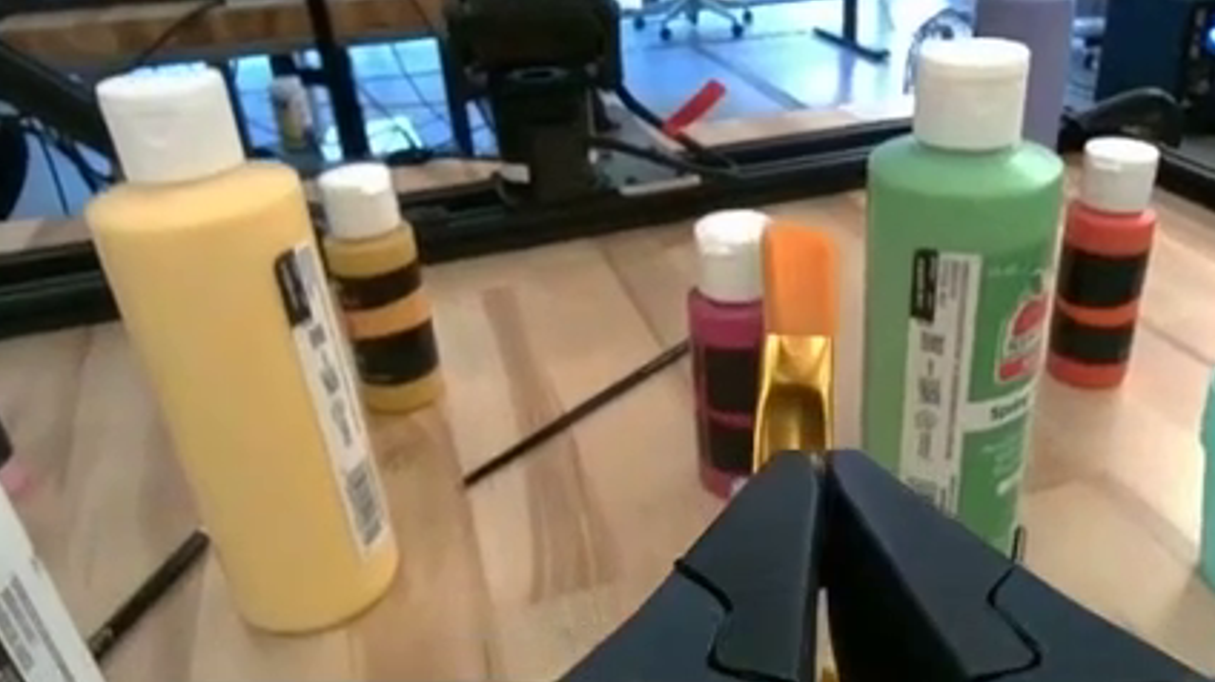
Query: Next: overall length of the yellow bottle located at (202, 233). [cm] A rough figure will do. Number only.
Result: 16
Query: Can you tell how far the yellow bottle located at (202, 233) is from the camera? [cm] A rough figure will do. Number only.
Result: 22
Query: The gold ferrule located at (795, 428) or the white cap located at (170, 121): which one is nearer the camera?
Result: gold ferrule
